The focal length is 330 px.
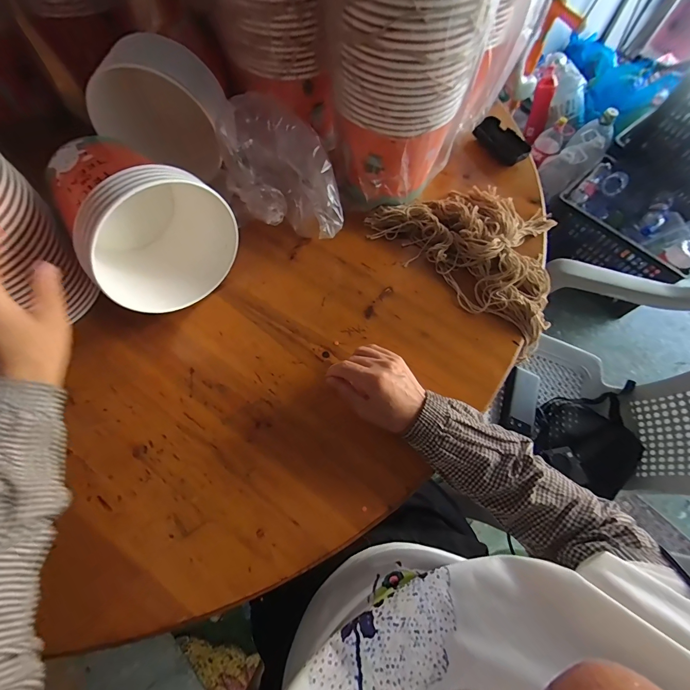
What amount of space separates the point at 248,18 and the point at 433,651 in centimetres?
64.7

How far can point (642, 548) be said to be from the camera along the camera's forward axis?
0.966 ft

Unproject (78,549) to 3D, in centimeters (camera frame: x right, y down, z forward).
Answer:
(-26.8, 20.5, 33.3)

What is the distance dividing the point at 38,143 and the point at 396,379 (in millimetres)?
732

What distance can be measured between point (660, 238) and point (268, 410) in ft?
4.906

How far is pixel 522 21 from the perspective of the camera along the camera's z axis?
41.9 cm

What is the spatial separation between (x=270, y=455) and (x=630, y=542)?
0.355 metres

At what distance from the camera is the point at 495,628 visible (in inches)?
9.04

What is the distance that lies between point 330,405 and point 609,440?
738mm

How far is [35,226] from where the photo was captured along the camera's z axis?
367mm

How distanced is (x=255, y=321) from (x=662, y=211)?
152.6cm

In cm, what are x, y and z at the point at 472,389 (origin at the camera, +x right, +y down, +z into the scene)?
(15.8, 5.4, 41.1)

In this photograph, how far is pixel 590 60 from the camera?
169.7 centimetres

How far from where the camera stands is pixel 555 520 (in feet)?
1.090

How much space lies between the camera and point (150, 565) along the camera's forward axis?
330 millimetres

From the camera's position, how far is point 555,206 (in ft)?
4.076

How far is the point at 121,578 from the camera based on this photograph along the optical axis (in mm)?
325

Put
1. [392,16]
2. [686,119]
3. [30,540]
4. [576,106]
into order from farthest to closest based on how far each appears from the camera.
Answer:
[576,106]
[686,119]
[392,16]
[30,540]

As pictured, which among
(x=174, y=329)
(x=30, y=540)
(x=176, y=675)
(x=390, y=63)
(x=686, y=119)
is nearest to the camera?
(x=30, y=540)

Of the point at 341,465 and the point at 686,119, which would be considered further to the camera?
the point at 686,119

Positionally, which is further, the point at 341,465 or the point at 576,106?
the point at 576,106

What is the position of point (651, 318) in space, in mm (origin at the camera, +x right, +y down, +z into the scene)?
(1210, -105, 1312)

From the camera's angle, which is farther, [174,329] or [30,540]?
[174,329]
